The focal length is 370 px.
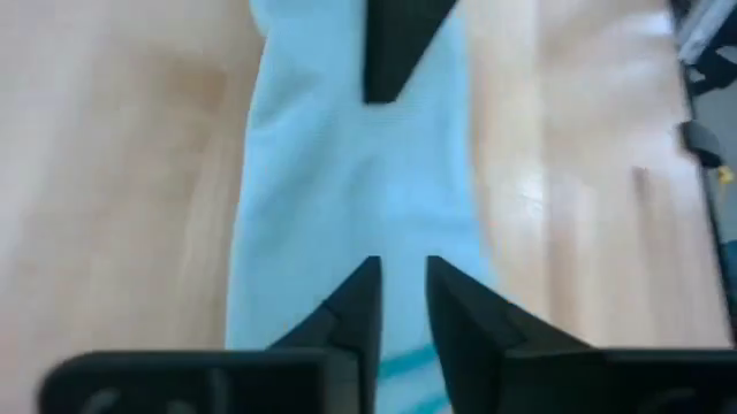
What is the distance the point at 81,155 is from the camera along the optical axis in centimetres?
13.0

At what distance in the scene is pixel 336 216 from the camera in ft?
0.52

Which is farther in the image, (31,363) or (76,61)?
(76,61)

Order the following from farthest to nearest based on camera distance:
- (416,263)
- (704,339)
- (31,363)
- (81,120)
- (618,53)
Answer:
(618,53)
(704,339)
(416,263)
(81,120)
(31,363)

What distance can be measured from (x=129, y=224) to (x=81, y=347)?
0.04m

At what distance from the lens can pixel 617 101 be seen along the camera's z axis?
0.29 metres

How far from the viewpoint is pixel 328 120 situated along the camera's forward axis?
164 millimetres

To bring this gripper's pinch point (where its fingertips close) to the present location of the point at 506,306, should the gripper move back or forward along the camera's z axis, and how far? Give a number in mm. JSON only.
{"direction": "back", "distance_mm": 36}

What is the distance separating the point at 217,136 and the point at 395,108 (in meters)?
0.09

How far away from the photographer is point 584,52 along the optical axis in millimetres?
284

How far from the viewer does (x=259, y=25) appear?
6.76 inches

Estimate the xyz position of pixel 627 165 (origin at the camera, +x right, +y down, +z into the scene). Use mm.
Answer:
(187, -33, 270)

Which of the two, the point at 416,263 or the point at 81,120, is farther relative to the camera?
the point at 416,263

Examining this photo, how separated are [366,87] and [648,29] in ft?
1.14

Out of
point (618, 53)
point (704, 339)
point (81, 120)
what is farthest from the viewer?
point (618, 53)

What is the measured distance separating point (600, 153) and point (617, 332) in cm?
12.1

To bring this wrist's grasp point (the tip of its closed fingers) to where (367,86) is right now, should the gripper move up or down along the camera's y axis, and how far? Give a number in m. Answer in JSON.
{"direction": "up", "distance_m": 0.065}

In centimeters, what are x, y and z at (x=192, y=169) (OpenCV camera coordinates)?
(-7.0, -1.6, 14.5)

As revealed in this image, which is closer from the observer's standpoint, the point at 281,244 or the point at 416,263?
the point at 281,244

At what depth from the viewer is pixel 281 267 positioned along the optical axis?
143 millimetres

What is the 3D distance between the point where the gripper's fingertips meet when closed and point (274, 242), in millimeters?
59

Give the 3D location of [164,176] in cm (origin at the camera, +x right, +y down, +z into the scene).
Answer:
(-7.8, -1.3, 14.0)

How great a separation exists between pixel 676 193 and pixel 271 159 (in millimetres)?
313

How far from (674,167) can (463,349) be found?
1.062 ft

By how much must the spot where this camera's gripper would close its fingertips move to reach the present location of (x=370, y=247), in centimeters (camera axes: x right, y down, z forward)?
(-1.1, -0.3, 5.3)

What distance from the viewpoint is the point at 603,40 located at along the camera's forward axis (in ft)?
0.99

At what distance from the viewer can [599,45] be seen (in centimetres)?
29.6
